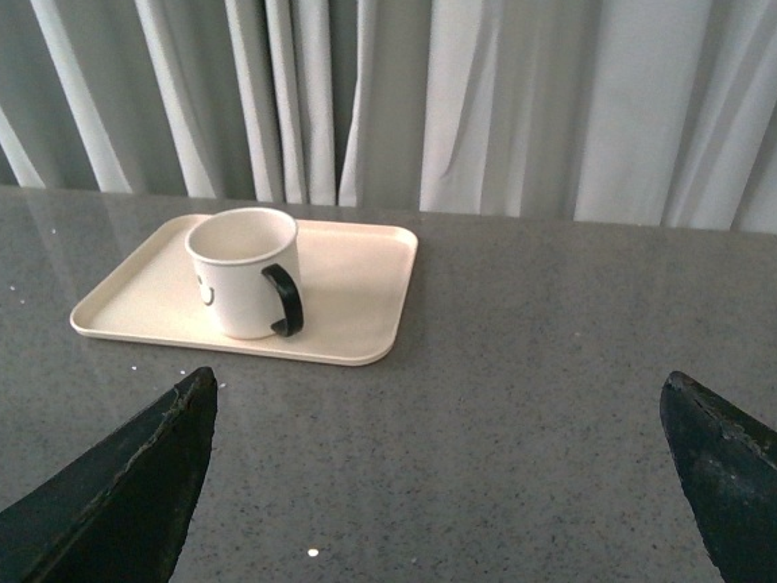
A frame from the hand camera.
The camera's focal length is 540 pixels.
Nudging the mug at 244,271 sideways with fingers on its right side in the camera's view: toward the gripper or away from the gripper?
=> Away from the gripper
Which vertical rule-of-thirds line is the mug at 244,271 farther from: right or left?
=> Right
